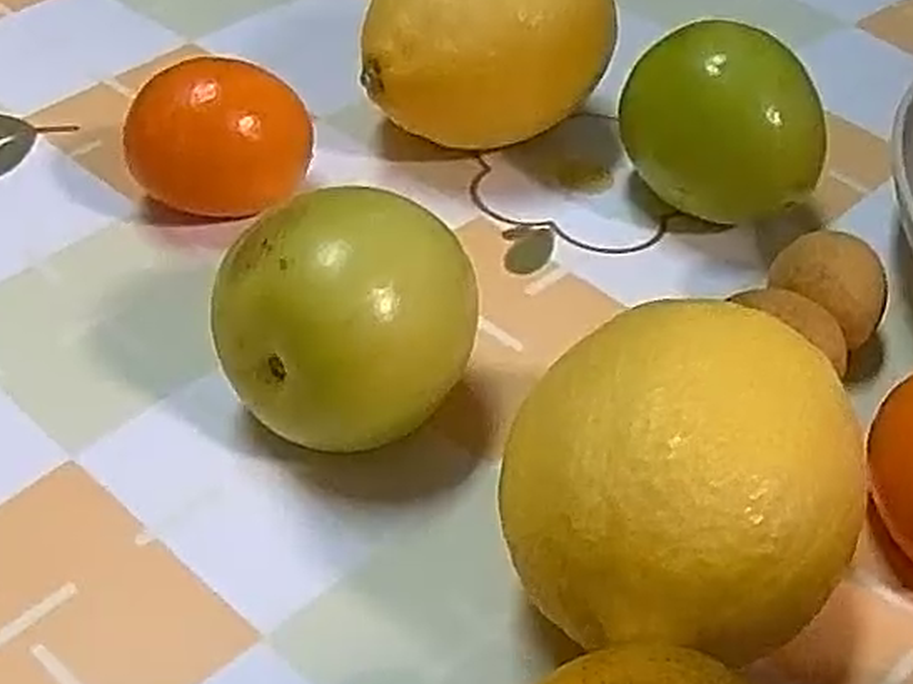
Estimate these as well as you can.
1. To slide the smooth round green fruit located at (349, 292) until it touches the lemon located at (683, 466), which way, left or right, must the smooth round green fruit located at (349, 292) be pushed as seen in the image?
right
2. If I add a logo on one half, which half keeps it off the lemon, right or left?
left
